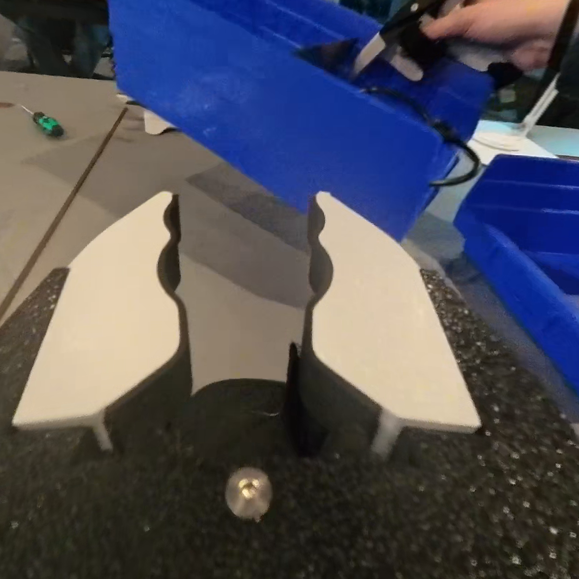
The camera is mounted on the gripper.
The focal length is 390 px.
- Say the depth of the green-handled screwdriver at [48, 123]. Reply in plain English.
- Measured from the camera, the green-handled screwdriver at [48, 123] is 42.7 cm away.
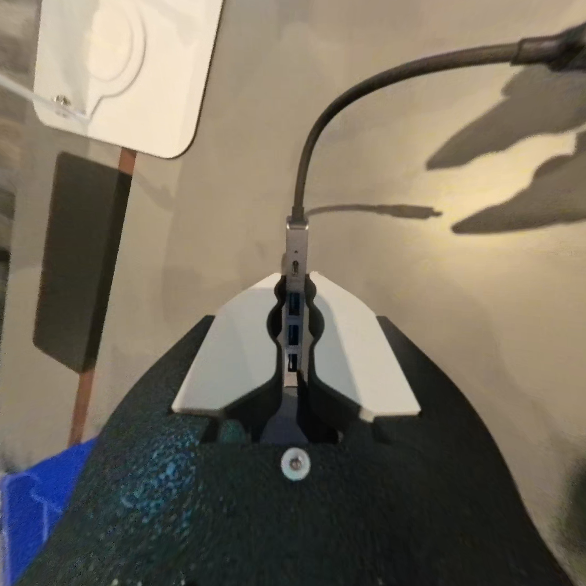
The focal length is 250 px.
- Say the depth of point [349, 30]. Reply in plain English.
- Measured from the camera, point [349, 30] is 18.6 cm away.
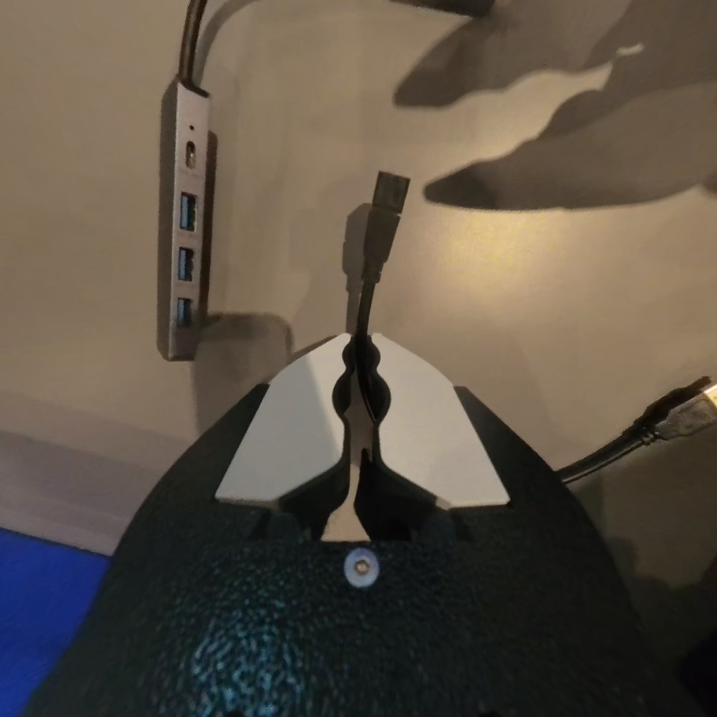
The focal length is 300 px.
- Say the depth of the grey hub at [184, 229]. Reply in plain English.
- Measured from the camera, the grey hub at [184, 229] is 11.4 cm away.
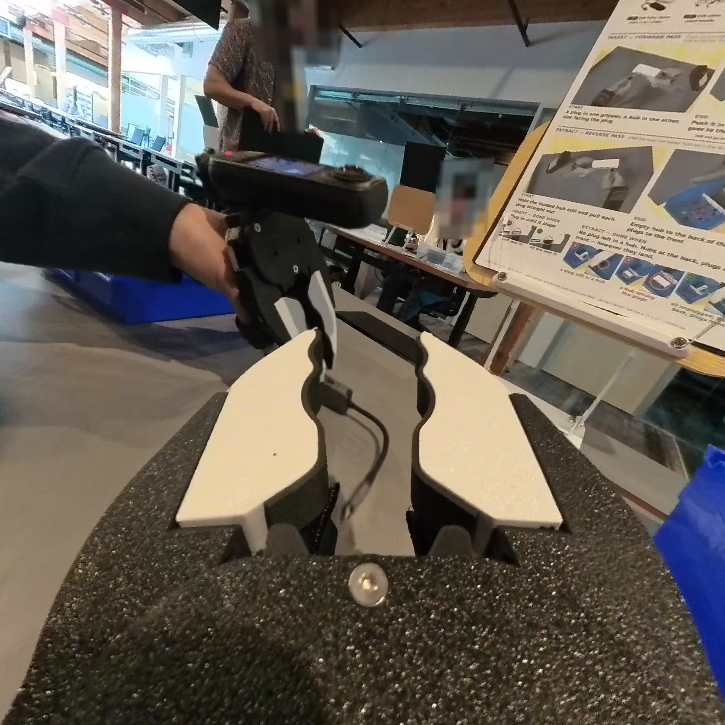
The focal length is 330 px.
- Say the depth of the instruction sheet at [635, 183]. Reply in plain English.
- Measured from the camera, the instruction sheet at [635, 183] is 36.6 cm away.
